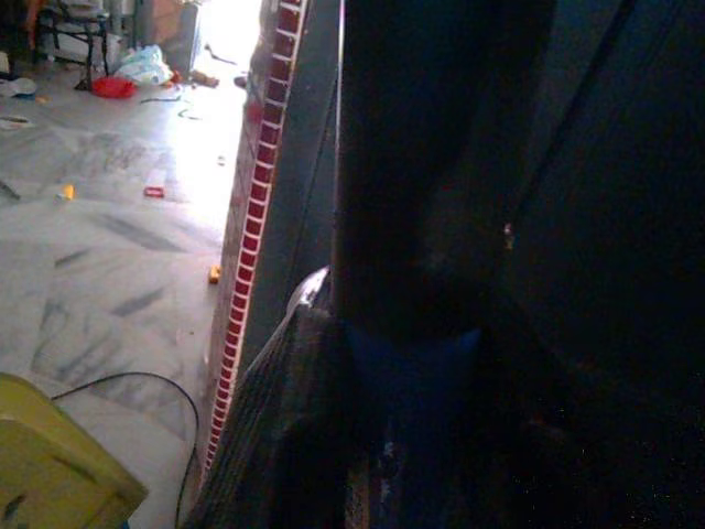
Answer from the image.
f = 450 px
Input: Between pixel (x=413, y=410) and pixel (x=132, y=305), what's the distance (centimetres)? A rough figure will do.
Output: 131
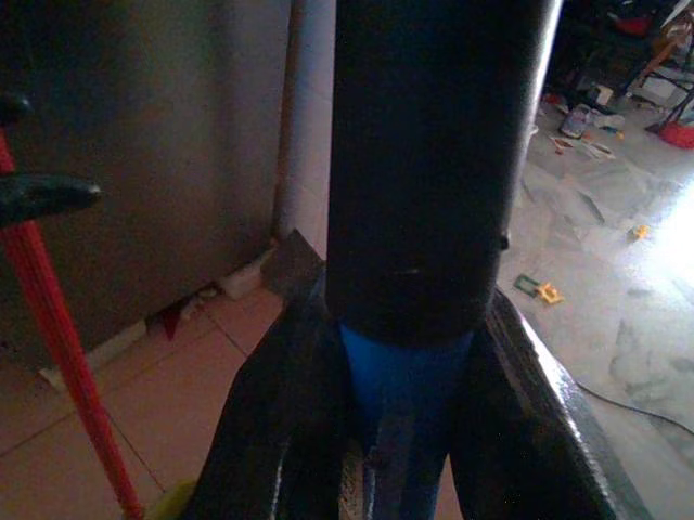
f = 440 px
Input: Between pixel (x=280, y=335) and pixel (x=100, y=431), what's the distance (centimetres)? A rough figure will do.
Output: 52
